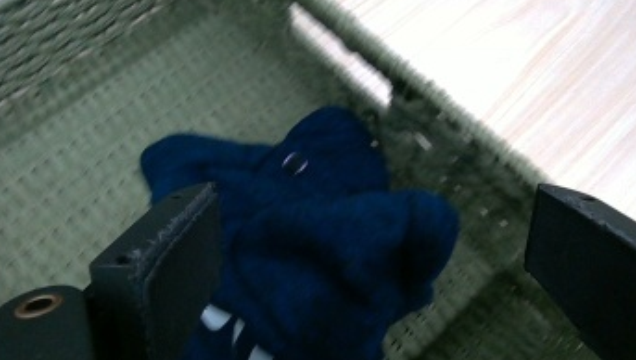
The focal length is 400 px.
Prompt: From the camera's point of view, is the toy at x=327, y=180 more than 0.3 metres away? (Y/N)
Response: N.

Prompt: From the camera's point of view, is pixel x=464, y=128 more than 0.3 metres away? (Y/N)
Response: N.

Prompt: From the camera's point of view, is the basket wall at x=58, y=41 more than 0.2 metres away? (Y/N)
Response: Y.

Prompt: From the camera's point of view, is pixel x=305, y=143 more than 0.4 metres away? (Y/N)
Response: N.

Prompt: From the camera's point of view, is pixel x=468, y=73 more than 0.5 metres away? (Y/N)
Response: N.

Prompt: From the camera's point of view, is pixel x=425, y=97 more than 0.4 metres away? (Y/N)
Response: N.

